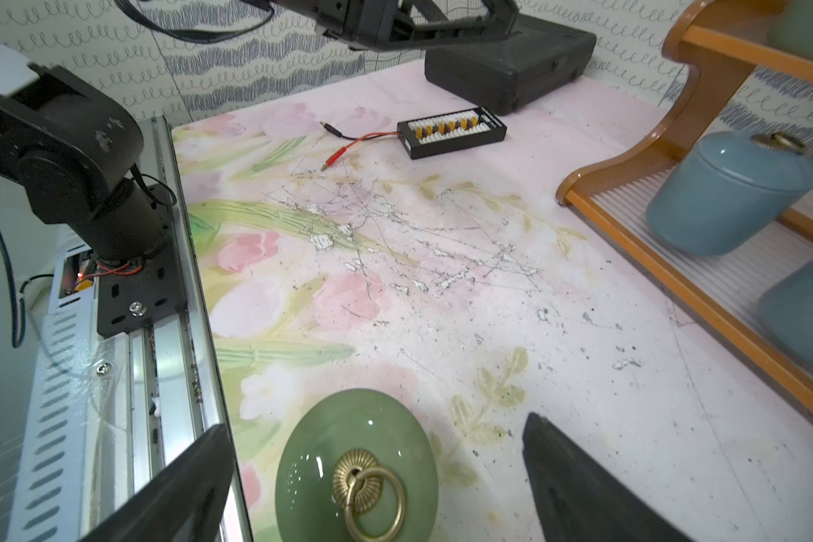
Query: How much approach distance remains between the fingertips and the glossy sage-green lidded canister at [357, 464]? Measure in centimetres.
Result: 1.7 cm.
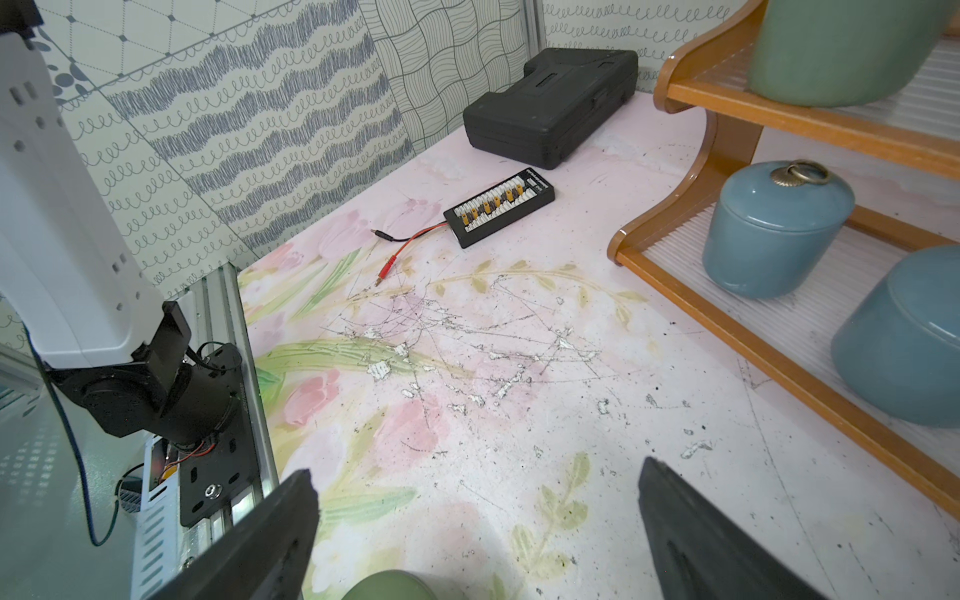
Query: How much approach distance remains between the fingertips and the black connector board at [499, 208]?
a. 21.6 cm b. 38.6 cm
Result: b.
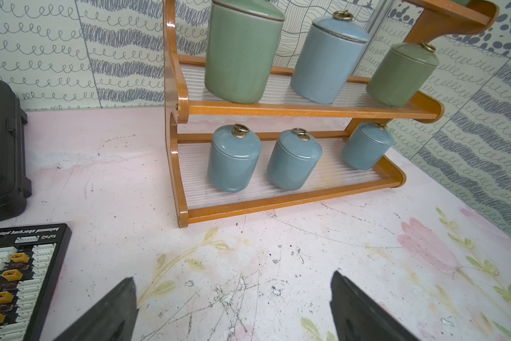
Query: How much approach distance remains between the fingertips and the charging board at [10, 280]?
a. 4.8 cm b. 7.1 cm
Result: b.
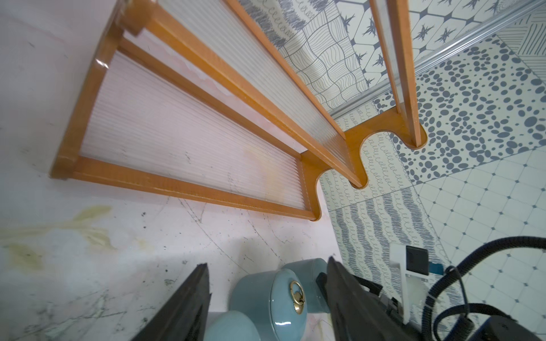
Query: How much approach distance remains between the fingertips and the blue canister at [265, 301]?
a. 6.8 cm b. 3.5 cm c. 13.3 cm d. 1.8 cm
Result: a.
